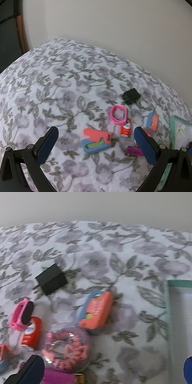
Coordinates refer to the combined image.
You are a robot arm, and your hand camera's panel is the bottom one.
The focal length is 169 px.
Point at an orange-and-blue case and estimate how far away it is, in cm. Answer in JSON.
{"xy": [96, 316], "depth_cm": 24.8}
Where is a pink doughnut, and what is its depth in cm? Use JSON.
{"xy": [67, 349], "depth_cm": 21.6}
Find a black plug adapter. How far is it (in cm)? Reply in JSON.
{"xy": [51, 279], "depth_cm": 29.4}
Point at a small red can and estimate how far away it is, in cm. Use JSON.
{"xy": [32, 333], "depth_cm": 24.1}
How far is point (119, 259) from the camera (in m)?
0.34
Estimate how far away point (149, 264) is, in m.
0.33
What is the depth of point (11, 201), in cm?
47.7
